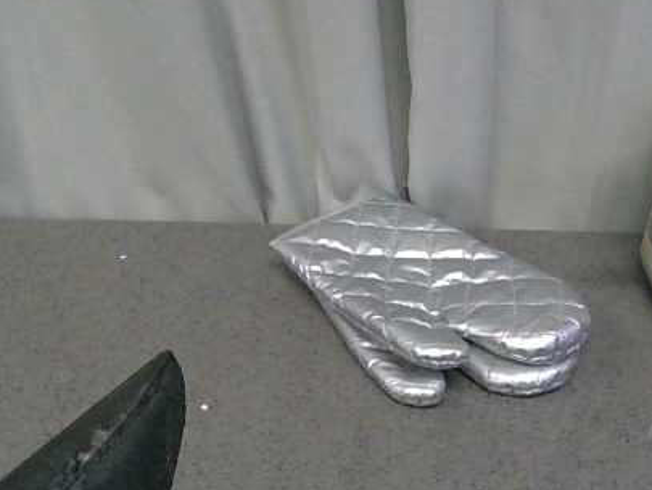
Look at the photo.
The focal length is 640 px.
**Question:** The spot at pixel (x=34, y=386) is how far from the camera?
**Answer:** Close to 499 mm.

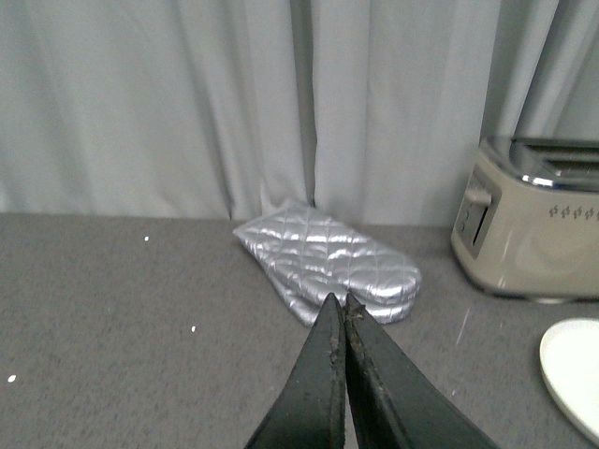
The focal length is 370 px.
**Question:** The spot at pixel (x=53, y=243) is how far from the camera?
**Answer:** Close to 598 mm.

